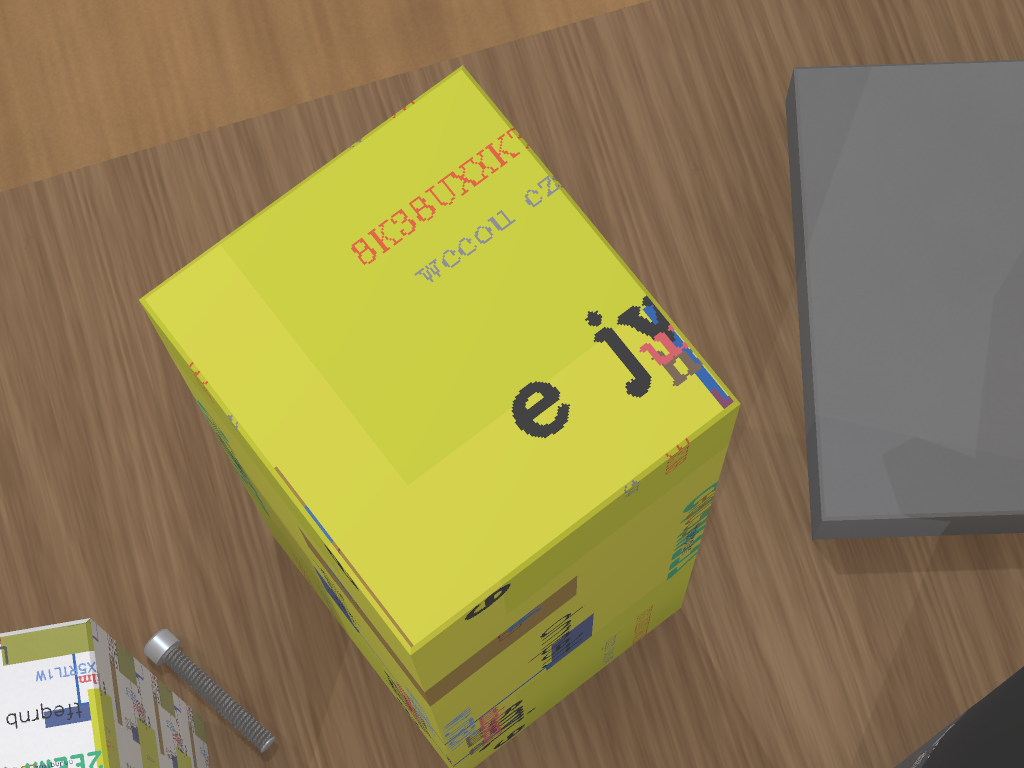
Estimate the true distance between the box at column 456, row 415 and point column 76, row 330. roughly 0.23 metres
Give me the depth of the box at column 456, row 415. roughly 0.40 metres
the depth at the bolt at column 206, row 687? roughly 0.58 metres
